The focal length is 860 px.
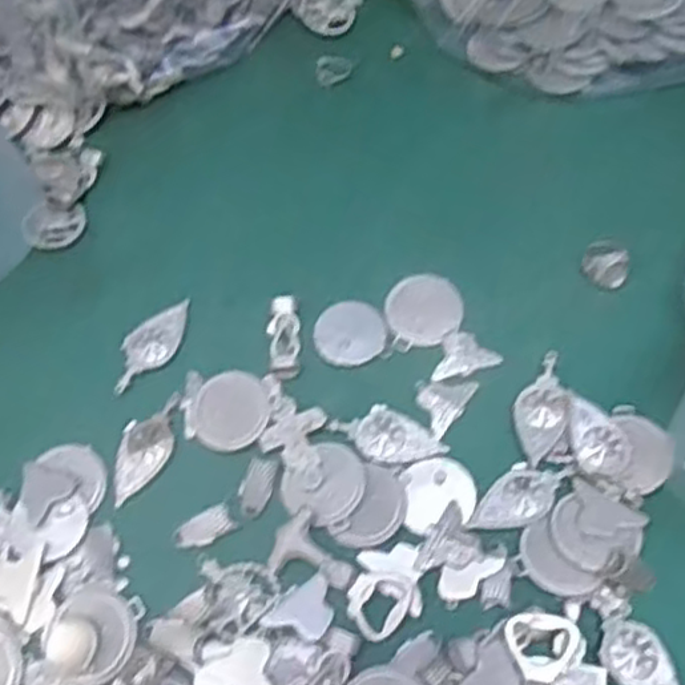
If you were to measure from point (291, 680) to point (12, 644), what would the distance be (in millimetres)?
127

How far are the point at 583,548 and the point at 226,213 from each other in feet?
0.858

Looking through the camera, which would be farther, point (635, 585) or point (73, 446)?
point (73, 446)

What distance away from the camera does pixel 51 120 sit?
520 millimetres

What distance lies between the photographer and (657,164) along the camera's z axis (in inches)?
19.30

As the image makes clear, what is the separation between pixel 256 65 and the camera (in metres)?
0.533

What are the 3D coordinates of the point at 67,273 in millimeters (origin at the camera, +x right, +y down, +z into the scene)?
(-152, -38, 476)

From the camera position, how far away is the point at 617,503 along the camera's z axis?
39.3cm

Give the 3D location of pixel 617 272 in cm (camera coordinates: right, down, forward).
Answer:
(14.2, -3.6, 44.0)

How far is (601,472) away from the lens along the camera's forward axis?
39.8 centimetres

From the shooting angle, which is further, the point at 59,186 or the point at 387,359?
the point at 59,186

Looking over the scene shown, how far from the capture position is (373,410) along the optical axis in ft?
1.400

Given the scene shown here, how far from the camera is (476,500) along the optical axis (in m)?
0.403

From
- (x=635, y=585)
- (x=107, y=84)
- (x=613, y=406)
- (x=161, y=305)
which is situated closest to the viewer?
(x=635, y=585)

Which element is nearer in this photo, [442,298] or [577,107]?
[442,298]

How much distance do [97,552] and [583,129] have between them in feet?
1.171

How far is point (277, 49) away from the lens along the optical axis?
0.536 m

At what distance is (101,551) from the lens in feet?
1.330

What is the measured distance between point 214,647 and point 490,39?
374mm

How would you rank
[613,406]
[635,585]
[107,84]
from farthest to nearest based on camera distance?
1. [107,84]
2. [613,406]
3. [635,585]

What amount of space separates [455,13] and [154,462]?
32.7 cm

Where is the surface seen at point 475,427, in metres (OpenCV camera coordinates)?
(0.065, 0.042, 0.422)

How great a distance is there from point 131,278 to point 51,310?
0.149 ft
